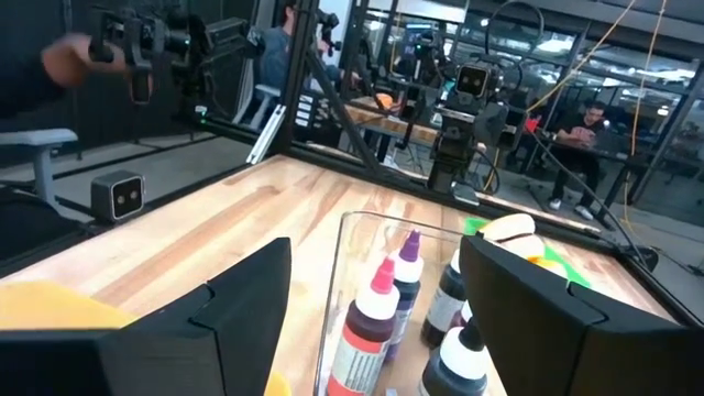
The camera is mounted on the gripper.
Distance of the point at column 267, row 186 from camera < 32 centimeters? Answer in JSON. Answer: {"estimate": false}
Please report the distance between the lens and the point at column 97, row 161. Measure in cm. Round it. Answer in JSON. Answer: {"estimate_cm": 249}
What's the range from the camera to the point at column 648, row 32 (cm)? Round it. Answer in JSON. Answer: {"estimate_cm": 339}
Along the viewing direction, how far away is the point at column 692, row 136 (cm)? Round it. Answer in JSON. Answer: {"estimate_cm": 397}
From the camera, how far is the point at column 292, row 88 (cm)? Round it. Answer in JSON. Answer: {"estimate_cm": 75}
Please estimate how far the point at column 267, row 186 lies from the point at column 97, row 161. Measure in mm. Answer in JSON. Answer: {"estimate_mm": 2495}
